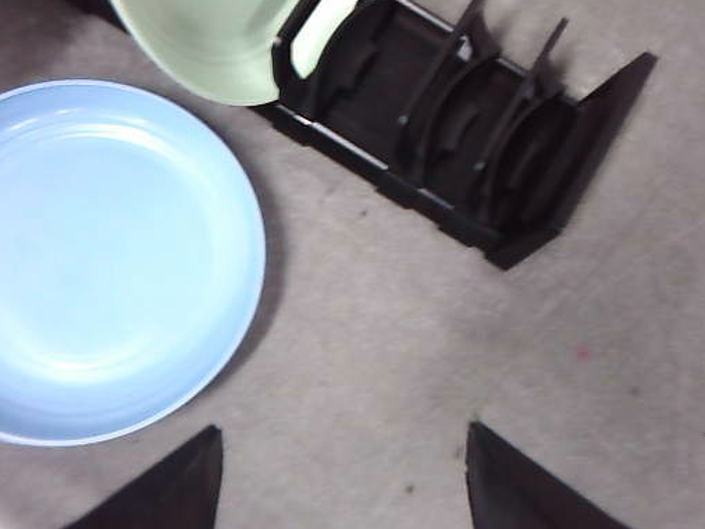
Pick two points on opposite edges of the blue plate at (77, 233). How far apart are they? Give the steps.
Real size ≈ 19.7 cm
Edge pixels: (76, 81), (76, 443)
Size in pixels = 443 - 81 = 362 px
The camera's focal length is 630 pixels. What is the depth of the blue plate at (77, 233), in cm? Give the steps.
Distance = focal length * real size / size in pixels = 630 * 19.7 / 362 = 34.3 cm
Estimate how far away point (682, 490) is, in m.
0.373
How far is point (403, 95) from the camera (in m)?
0.398
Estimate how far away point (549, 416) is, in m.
0.373
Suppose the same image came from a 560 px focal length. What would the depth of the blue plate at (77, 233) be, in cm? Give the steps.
Distance = focal length * real size / size in pixels = 560 * 19.7 / 362 = 30.5 cm
